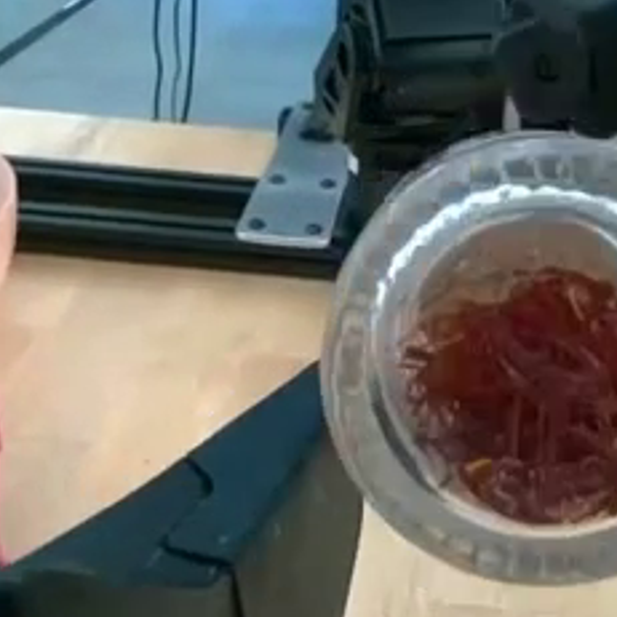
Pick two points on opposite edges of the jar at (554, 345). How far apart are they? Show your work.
Physical size ~ 3.8 cm
Endpoints: (517, 580), (587, 140)
Size in the image = sqrt((587 - 517)**2 + (580 - 140)**2) = 446 px
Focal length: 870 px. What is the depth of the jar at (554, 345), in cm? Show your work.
Depth = focal length * physical size / size in the image = 870 * 3.8 / 446 = 7.4 cm
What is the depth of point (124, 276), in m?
0.452
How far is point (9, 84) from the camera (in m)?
2.736
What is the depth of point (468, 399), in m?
0.073
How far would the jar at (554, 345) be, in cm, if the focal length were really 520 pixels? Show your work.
Depth = focal length * physical size / size in the image = 520 * 3.8 / 446 = 4.4 cm
